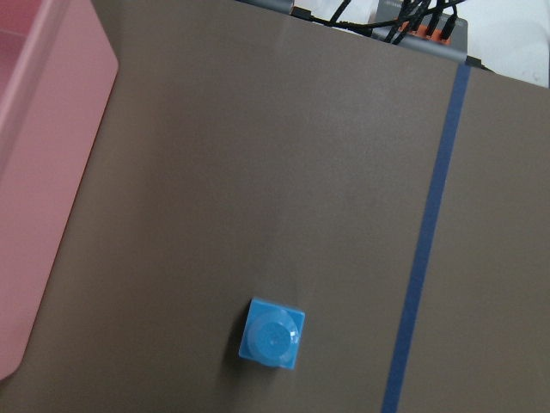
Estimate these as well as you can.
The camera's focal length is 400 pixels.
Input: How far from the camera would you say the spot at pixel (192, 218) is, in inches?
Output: around 10.6 in
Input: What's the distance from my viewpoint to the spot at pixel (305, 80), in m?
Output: around 0.291 m
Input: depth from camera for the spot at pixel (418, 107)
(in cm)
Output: around 29.1 cm
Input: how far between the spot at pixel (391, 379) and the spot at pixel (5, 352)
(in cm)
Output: around 23.0 cm
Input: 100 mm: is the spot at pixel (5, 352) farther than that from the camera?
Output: yes
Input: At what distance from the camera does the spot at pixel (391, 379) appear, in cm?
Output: around 25.5 cm
